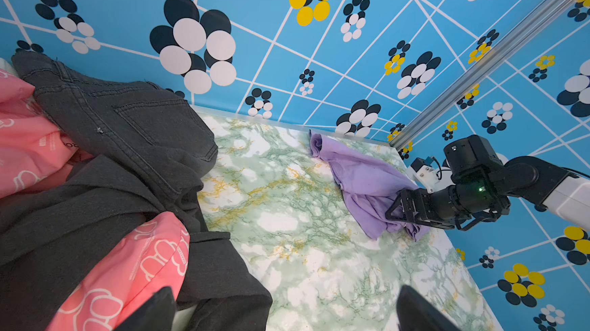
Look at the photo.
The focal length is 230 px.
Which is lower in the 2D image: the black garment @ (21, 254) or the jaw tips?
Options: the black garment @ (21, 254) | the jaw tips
the jaw tips
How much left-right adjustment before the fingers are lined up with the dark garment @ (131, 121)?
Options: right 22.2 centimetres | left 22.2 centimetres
left 22.2 centimetres
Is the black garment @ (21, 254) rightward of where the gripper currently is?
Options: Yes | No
No
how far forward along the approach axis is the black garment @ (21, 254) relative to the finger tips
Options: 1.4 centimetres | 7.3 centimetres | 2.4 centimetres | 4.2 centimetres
7.3 centimetres
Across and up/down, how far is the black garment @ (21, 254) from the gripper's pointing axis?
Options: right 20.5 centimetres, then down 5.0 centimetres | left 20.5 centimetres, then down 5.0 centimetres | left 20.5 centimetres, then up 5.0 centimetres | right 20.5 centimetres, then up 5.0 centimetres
left 20.5 centimetres, then down 5.0 centimetres
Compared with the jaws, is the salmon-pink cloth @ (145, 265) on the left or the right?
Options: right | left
left
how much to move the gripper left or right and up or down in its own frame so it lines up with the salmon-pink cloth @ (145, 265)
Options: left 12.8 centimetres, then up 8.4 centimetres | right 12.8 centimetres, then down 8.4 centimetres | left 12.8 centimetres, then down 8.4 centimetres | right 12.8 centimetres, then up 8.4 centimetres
left 12.8 centimetres, then down 8.4 centimetres
